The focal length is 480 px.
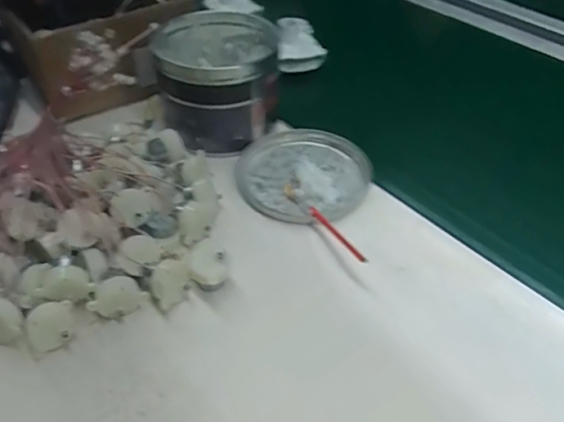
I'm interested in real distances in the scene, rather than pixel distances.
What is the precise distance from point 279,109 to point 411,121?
23.2cm

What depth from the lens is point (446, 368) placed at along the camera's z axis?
13.68 inches

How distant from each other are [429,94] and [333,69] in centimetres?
17.7

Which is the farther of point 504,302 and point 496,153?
point 496,153

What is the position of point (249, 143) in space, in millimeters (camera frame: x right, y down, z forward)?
(-34, -71, 510)

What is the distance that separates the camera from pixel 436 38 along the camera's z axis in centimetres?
72.9

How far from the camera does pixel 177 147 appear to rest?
0.458 m

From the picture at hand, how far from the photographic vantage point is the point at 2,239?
1.223 feet

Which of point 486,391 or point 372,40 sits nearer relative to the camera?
point 486,391

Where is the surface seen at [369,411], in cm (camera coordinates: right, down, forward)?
(5.8, 13.5, 32.5)

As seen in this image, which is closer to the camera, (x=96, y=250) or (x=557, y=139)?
(x=96, y=250)

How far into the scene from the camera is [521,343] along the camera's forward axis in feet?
1.186

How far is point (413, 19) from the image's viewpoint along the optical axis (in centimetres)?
70.5

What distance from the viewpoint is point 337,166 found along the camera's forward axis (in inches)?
19.99

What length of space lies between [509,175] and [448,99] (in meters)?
0.180

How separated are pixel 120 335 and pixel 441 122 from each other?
0.633 metres

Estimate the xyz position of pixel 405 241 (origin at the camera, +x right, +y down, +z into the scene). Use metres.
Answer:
(0.107, 0.026, 0.425)

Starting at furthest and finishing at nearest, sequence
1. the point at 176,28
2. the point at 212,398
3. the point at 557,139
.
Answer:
the point at 557,139
the point at 176,28
the point at 212,398

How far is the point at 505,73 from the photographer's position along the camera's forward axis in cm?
75.6

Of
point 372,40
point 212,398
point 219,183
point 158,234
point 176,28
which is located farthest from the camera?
point 372,40

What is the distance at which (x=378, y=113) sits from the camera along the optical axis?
0.778 meters

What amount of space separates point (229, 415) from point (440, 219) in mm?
669

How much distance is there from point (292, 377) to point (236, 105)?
0.260m
